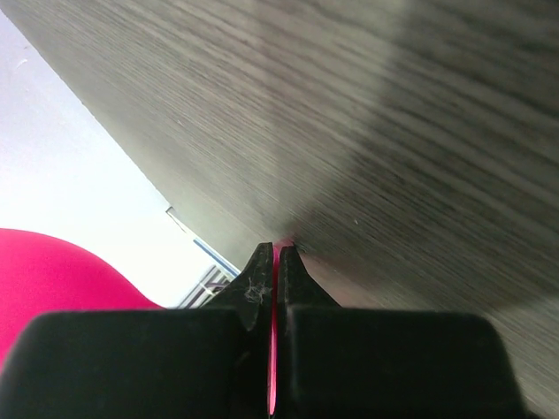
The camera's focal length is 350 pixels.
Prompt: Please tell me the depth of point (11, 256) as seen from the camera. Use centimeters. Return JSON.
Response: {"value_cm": 15.1}

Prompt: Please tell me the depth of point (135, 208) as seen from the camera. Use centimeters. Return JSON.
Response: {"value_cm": 45.3}

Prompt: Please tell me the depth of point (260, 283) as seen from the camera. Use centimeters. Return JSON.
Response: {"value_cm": 9.9}

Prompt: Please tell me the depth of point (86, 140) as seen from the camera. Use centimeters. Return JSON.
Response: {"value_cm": 33.9}

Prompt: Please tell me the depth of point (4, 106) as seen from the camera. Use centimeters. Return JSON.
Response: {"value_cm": 26.5}

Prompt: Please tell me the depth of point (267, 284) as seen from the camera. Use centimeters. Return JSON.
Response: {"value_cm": 9.9}

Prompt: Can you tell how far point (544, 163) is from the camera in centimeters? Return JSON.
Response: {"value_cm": 3.7}

